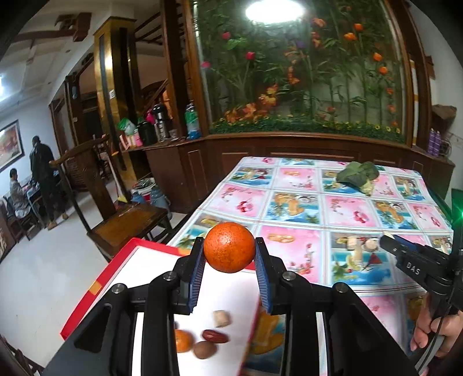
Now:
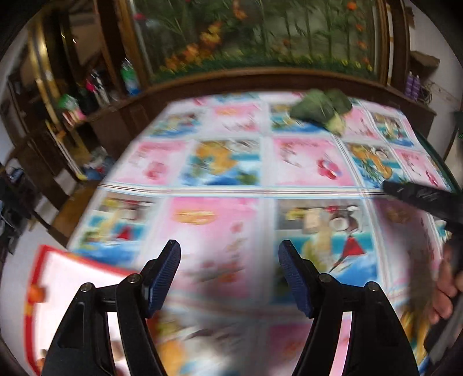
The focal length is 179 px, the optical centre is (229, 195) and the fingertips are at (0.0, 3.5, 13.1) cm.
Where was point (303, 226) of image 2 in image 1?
[346, 247]
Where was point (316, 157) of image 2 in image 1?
[353, 209]
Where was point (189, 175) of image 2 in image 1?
[272, 213]
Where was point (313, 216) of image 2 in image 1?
[351, 242]
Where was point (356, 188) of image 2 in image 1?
[377, 228]
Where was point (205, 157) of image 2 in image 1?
[282, 204]
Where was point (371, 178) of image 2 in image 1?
[387, 222]
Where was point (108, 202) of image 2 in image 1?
[206, 221]
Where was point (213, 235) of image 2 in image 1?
[294, 248]
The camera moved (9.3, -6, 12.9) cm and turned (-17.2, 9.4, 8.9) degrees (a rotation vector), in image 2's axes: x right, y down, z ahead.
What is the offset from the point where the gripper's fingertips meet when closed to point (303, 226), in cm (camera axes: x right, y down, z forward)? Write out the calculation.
Match in image 1: (346, 247)
Lens distortion: too large to triangulate
Depth ~ 19.2 cm
Right of the camera ~ 8.6 cm
Down from the camera ~ 3.6 cm
From the fingertips = (right, down, depth) - fingertips = (8.6, 3.6, 19.2) - (0.0, 3.5, 13.1) = (8.6, 0.1, 6.1) cm
Would the fingertips close on that exact spot? no
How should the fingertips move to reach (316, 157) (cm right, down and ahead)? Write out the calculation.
Match in image 1: (353, 209)
Lens distortion: too large to triangulate
Depth ~ 26.6 cm
Right of the camera ~ 14.4 cm
Down from the camera ~ -6.3 cm
From the fingertips = (right, down, depth) - fingertips = (14.4, -6.3, 26.6) - (0.0, 3.5, 13.1) = (14.4, -9.8, 13.5) cm
Would the fingertips close on that exact spot? no
